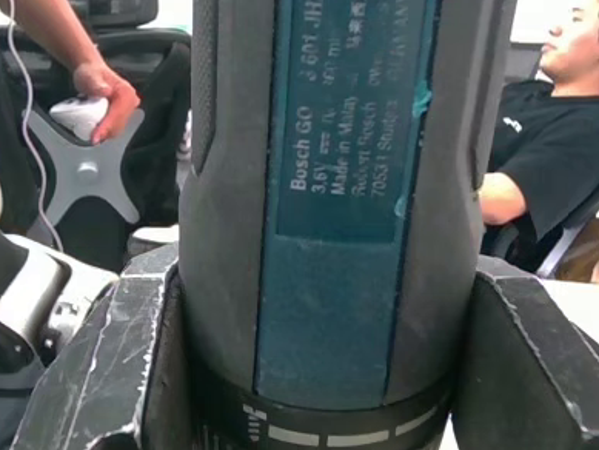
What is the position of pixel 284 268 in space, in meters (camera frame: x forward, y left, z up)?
(0.067, 0.002, -0.005)

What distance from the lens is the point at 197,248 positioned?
0.071 m

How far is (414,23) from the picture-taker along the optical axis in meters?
0.059

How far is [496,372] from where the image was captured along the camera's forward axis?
0.073m

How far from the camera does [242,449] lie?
0.079 meters

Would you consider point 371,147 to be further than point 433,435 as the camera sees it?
No

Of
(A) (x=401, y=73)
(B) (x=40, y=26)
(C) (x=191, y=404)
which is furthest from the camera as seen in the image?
(B) (x=40, y=26)

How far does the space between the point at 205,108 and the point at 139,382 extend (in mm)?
29

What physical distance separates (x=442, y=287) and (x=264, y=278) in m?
0.021

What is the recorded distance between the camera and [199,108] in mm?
65

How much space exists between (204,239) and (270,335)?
0.044 feet

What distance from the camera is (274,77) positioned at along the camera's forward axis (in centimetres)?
6.0

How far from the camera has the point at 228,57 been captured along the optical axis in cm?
6.1

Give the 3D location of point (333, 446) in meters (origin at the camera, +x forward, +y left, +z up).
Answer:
(0.076, -0.004, -0.027)

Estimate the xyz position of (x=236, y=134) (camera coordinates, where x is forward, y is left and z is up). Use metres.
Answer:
(0.063, 0.007, 0.009)

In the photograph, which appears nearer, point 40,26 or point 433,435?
point 433,435

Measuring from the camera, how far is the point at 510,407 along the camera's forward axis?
0.230ft

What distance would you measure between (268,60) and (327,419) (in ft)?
0.141

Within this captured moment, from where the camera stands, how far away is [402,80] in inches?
2.37

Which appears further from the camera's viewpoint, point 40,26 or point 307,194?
point 40,26

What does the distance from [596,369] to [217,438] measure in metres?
0.047

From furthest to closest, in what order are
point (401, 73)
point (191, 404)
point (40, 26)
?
point (40, 26)
point (191, 404)
point (401, 73)

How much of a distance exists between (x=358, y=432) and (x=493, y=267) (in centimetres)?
2.8
